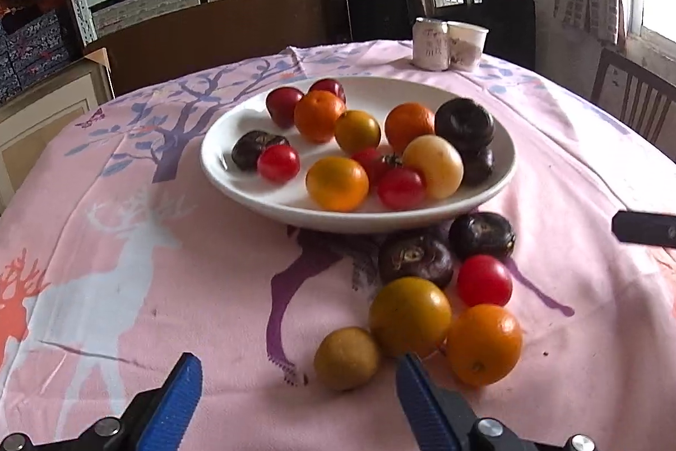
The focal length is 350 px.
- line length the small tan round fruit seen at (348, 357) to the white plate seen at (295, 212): 8.5 cm
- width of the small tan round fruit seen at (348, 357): 2.8 cm
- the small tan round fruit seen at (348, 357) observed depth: 13.7 cm
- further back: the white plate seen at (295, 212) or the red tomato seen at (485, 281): the white plate
